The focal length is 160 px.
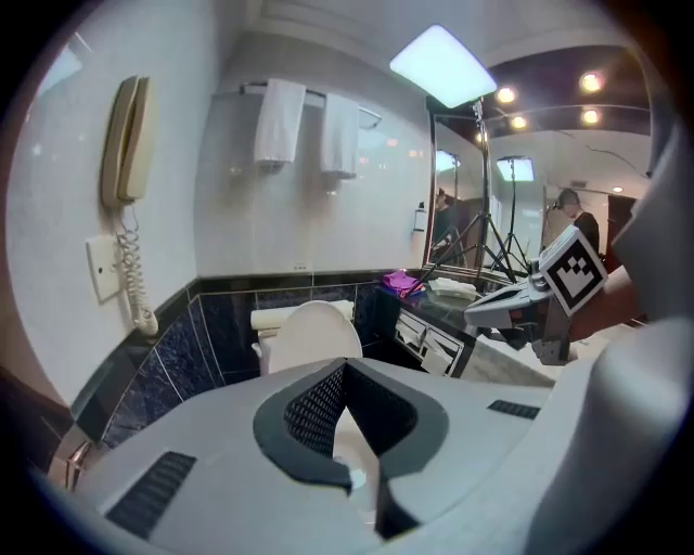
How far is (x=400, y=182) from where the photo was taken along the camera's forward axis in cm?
77.8

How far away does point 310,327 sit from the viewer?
21.02 inches

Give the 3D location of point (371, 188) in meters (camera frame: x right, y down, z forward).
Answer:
(0.128, -0.411, 0.716)

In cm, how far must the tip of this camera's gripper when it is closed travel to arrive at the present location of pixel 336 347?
51.2

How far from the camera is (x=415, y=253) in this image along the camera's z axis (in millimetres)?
943

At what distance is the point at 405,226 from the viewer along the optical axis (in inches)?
33.72

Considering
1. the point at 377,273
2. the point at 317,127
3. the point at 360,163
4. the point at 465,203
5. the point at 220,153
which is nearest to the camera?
the point at 220,153

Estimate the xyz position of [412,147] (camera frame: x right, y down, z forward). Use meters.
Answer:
(0.391, -0.728, 0.759)

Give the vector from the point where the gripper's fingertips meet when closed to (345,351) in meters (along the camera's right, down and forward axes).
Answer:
(-0.004, 0.239, 0.476)

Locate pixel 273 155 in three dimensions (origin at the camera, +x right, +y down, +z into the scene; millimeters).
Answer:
(-225, -382, 431)

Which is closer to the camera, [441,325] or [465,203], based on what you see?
[441,325]

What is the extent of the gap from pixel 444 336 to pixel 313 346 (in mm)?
470

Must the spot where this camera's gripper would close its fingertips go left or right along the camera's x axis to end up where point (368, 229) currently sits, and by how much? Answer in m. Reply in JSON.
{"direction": "right", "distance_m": 0.106}

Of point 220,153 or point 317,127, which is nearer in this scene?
point 220,153

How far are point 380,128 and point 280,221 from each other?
687 millimetres

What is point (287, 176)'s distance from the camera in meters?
0.55

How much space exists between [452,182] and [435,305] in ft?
3.03

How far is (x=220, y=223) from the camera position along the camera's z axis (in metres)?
0.49

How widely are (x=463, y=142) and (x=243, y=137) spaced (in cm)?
153.2

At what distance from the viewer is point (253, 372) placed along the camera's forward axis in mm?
676

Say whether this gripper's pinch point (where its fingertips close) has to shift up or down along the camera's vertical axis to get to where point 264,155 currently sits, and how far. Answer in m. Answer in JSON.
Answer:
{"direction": "up", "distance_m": 0.433}

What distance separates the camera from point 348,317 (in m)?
0.71

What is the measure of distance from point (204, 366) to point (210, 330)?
15.8cm

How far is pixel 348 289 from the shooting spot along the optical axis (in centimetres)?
79.7

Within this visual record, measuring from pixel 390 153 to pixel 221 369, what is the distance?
4.445ft

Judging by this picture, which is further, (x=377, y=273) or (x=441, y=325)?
(x=377, y=273)

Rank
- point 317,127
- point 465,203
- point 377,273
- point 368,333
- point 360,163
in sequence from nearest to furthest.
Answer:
1. point 317,127
2. point 360,163
3. point 377,273
4. point 368,333
5. point 465,203
